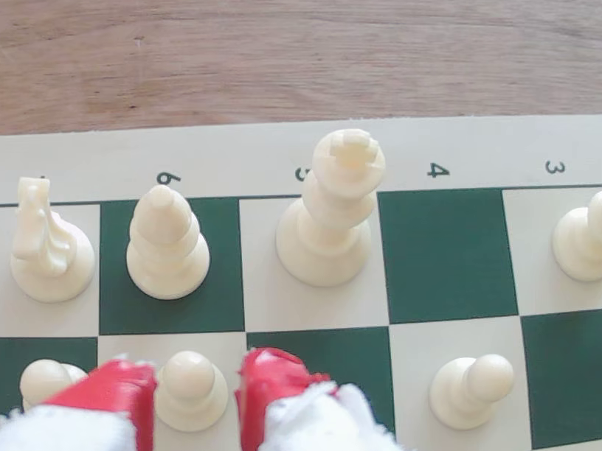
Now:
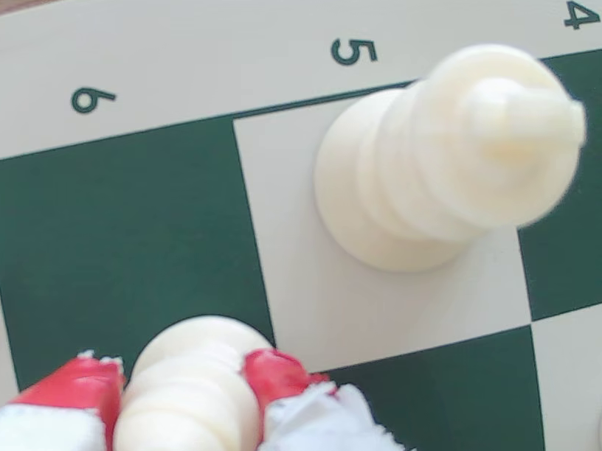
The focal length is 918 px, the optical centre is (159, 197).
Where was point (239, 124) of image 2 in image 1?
[242, 202]
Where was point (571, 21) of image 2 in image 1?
[431, 173]
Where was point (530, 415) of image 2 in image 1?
[385, 377]
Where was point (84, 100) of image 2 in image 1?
[163, 178]
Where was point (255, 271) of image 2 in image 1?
[239, 278]
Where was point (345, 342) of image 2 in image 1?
[280, 320]
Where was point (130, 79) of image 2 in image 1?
[190, 172]
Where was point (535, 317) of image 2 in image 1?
[392, 322]
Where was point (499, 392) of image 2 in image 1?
[367, 360]
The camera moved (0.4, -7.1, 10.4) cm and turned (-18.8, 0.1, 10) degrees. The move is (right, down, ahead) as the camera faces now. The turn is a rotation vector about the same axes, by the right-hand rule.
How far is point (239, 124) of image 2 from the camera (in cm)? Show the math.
In image 1: (242, 202)
Lens distortion: small
Corrected for the turn = (242, 202) rotated by (18.8, -0.1, -10) degrees = (217, -124)
Parallax in y = -124 - 124 = -248 px
Pixels from centre = -124 - 197 = -321 px
Depth = (focal length × move down - pixels from centre × move ahead) / parallax = (918 × (-7.1) - (-321) × 10.4) / (-248) = (-6517.8 - (-3338.4)) / (-248) = -3179.4 / (-248) = 12.8 cm
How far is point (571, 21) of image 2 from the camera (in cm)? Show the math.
In image 1: (431, 173)
Lens distortion: too large to triangulate
Estimated depth ≈ 12.4 cm
